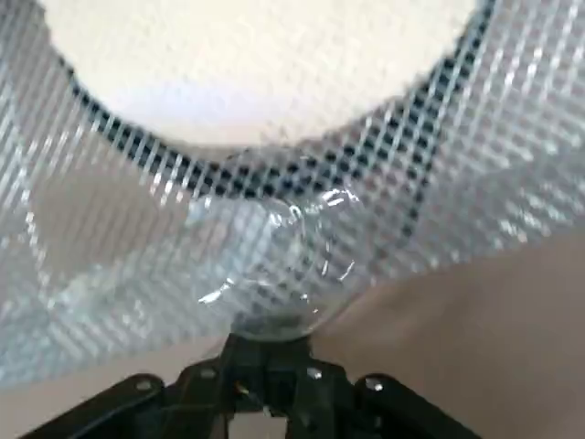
What distance is the spot at pixel 51,384 from the camera at in cm? Tell me briefly. Its depth is about 19.1cm.
The spot at pixel 189,101 is how far from the camera in cm? Tell me briefly. 6.1cm from the camera.
Distance, the spot at pixel 552,259 to the spot at pixel 51,384 in cm? Tell me briefly. Around 26.7cm.
depth of the spot at pixel 21,398
Use cm. Tell me briefly. 19.2cm.
Give the depth of the spot at pixel 567,316 relative to the camera. Use cm. Tell me briefly. About 16.5cm from the camera.
